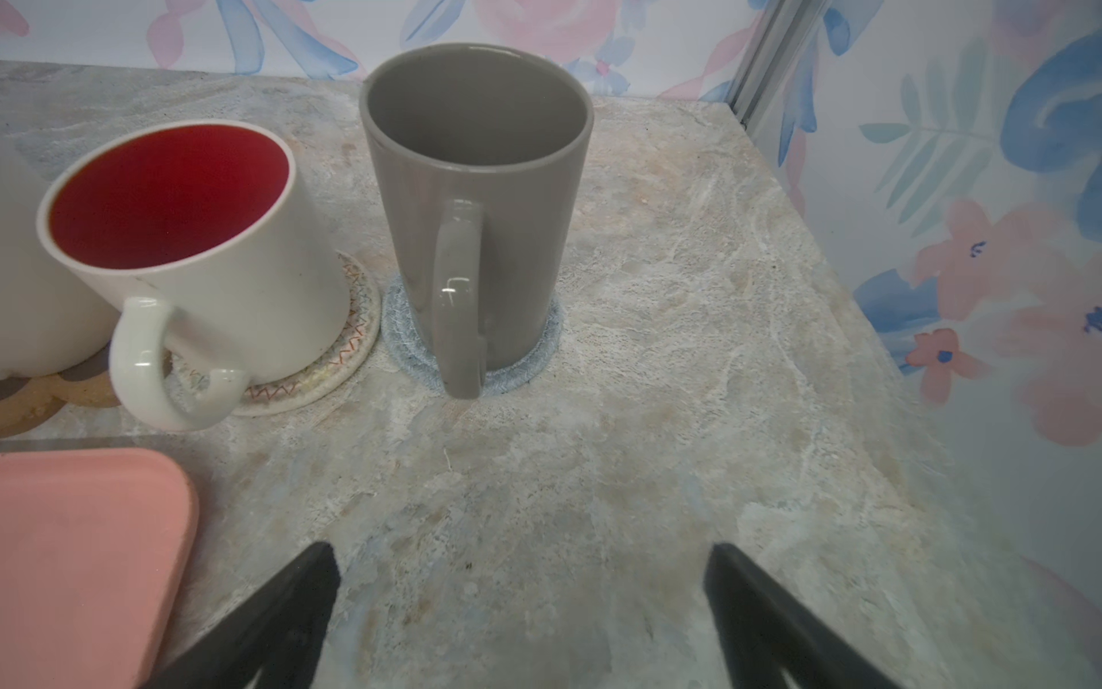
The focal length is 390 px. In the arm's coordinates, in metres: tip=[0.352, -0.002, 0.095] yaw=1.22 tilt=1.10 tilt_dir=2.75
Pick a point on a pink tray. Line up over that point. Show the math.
Pink tray: pixel (78, 537)
Where the gripper would land: (510, 601)
Offset right in the image ≈ -0.180 m
Offset up in the image ≈ 0.016 m
Image right, in the arm's axes = (cos(yaw), sin(yaw)) = (cos(1.22), sin(1.22)) = (0.344, 0.939)
Image up, in the arm's axes = (-sin(yaw), cos(yaw)) = (-0.939, 0.344)
Move = offset right × image right + offset up × image up = -0.180 × (0.344, 0.939) + 0.016 × (-0.939, 0.344) = (-0.077, -0.164) m
Goal = tip + move = (0.352, -0.002) + (-0.077, -0.164) = (0.275, -0.166) m
Length of the move = √((-0.077)² + (-0.164)²) = 0.181 m
Lined up to begin with (within 0.02 m)? 0.181 ≥ 0.02, so no
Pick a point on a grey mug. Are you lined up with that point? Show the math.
Grey mug: pixel (518, 239)
Where the gripper would land: (510, 601)
Offset right in the image ≈ -0.006 m, ignoring height (the point only appears right of the landing spot because of the viewpoint)
Offset up in the image ≈ 0.095 m
Image right, in the arm's axes = (cos(yaw), sin(yaw)) = (cos(1.22), sin(1.22)) = (0.344, 0.939)
Image up, in the arm's axes = (-sin(yaw), cos(yaw)) = (-0.939, 0.344)
Move = offset right × image right + offset up × image up = -0.006 × (0.344, 0.939) + 0.095 × (-0.939, 0.344) = (-0.091, 0.027) m
Goal = tip + move = (0.352, -0.002) + (-0.091, 0.027) = (0.261, 0.025) m
Length of the move = √((-0.091)² + 0.027²) = 0.095 m
Lined up (within 0.02 m)? 0.095 ≥ 0.02, so no
